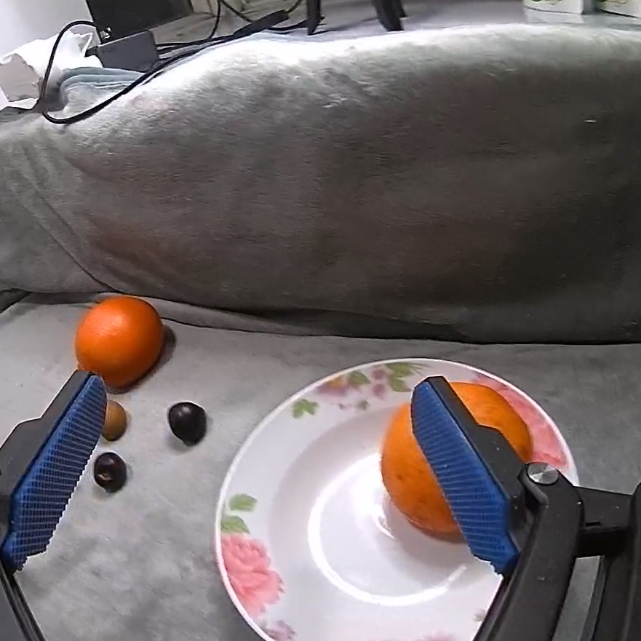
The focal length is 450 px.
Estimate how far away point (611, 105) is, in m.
0.159
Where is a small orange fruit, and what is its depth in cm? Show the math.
Location: (121, 333)
Edge pixels: (84, 316), (156, 361)
Apparent size = √((156 − 84)² + (361 − 316)²) = 85 px
Actual size ≈ 6.6 cm
Depth = focal length × actual size / apparent size = 450 × 6.6 / 85 = 34.9 cm
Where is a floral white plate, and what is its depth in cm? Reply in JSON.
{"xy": [359, 596], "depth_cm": 16.6}
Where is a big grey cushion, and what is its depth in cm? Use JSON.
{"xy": [125, 593], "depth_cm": 19.6}
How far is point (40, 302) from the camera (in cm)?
47.5
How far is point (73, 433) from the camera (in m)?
0.090
